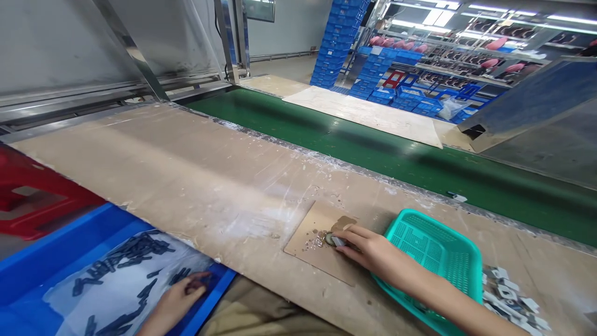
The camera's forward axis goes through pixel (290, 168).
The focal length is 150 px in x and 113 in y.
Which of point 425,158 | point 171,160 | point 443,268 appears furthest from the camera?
point 425,158

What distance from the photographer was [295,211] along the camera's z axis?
34.8 centimetres

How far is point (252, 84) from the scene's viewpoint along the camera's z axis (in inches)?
34.22

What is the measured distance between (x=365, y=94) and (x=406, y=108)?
89.1cm

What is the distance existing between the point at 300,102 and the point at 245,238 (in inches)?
32.21

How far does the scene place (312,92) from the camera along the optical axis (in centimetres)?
92.7

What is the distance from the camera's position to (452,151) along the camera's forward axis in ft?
2.19

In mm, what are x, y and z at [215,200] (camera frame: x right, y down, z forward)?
(-173, 99, 344)

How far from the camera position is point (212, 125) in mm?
534

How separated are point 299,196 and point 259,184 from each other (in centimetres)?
11.1

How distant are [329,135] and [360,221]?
42.5cm

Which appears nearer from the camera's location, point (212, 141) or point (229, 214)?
point (229, 214)

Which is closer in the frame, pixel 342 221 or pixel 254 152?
pixel 342 221

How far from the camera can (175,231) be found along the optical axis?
28.9 cm

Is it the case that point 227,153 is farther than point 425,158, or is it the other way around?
point 425,158

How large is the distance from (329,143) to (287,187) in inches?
11.87

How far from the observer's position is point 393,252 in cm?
22.2

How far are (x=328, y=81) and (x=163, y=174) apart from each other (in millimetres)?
3270

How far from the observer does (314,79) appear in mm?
2582

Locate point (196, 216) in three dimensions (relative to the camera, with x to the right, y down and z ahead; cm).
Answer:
(-19.8, 13.5, 31.2)

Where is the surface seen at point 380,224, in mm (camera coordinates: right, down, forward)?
(215, 181, 355)

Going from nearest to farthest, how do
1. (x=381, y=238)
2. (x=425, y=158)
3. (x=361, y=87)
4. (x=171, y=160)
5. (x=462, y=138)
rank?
1. (x=381, y=238)
2. (x=171, y=160)
3. (x=425, y=158)
4. (x=462, y=138)
5. (x=361, y=87)

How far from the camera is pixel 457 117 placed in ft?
10.09
